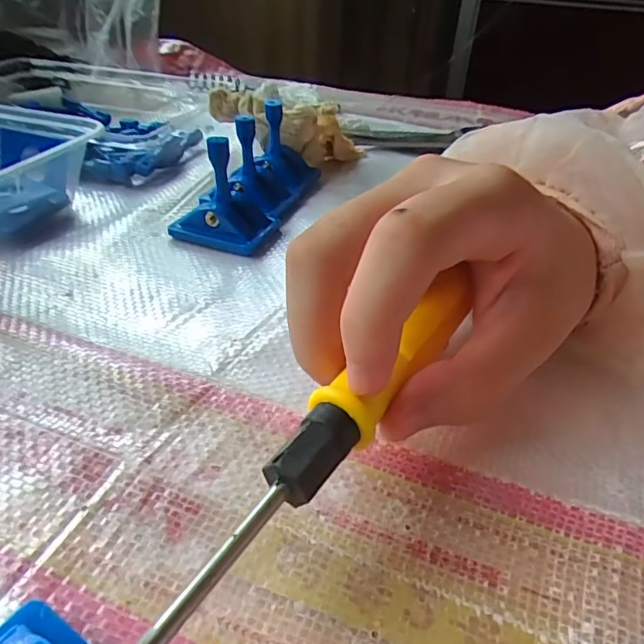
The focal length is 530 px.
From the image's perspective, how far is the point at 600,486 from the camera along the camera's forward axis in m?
0.143

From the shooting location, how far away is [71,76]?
1.274 feet

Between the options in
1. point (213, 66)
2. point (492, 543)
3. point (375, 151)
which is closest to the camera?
point (492, 543)

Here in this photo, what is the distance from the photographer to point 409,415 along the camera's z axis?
0.432 feet

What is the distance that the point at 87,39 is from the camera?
430 millimetres

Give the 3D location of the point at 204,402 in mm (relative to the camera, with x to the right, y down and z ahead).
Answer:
(-36, 24, 160)

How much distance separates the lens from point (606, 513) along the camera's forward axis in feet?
0.442

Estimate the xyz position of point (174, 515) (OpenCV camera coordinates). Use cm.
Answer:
(-3.6, 4.7, 12.9)

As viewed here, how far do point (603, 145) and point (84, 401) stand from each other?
0.176 metres

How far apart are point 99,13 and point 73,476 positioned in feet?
1.436

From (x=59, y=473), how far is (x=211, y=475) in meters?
0.039

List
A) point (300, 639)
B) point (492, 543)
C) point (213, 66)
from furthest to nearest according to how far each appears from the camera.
point (213, 66) > point (492, 543) > point (300, 639)

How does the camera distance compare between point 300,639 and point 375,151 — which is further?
point 375,151

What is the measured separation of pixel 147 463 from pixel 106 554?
0.97 inches

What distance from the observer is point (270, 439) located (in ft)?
0.497

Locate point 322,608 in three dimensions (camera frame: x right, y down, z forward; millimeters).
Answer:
(0, 61, 112)

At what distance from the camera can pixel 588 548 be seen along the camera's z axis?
0.418ft

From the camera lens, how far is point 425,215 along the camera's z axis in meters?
0.111

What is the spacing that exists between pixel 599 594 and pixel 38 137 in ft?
0.991

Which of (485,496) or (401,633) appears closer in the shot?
(401,633)

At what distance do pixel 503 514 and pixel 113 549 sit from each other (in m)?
0.095

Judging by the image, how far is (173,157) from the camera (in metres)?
0.330
